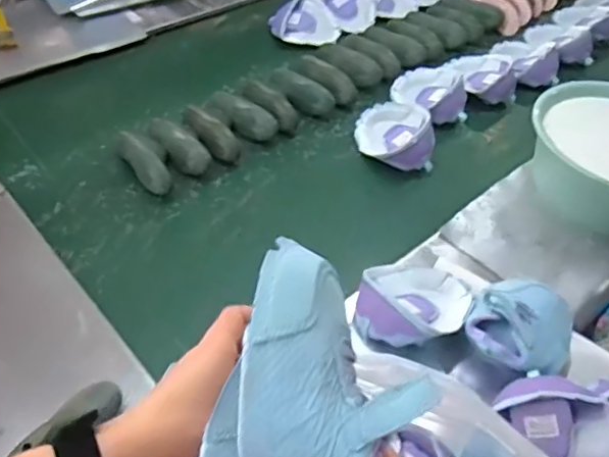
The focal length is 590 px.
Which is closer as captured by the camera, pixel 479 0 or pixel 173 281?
pixel 173 281

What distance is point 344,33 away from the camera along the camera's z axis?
1.336 metres

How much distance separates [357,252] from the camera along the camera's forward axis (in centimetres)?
92.8

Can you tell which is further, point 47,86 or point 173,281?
point 47,86

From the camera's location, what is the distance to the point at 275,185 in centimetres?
102.2

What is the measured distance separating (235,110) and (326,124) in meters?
0.187

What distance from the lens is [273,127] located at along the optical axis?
109.9cm

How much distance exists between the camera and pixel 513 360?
71.5 cm

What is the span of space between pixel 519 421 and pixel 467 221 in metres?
0.376

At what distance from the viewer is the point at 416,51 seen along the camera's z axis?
1300mm

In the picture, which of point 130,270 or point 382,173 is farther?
point 382,173

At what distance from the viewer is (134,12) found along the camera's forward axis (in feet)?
4.310

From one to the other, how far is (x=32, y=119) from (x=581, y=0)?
1.434 m

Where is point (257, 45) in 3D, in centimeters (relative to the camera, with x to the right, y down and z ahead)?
(-10.6, -41.6, 133.4)

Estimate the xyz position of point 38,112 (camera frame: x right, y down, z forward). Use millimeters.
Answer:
(-505, -220, 1119)

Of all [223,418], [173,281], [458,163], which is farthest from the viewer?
[458,163]

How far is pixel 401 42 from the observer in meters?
1.315

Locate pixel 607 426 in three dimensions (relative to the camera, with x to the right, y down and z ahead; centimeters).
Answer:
(32.9, 21.5, 63.9)

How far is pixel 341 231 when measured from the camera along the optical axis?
952mm

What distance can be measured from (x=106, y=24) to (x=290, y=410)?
47.46 inches

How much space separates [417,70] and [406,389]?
1.049m

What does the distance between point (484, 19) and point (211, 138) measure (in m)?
0.819

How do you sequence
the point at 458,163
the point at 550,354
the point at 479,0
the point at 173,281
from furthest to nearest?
the point at 479,0, the point at 458,163, the point at 173,281, the point at 550,354
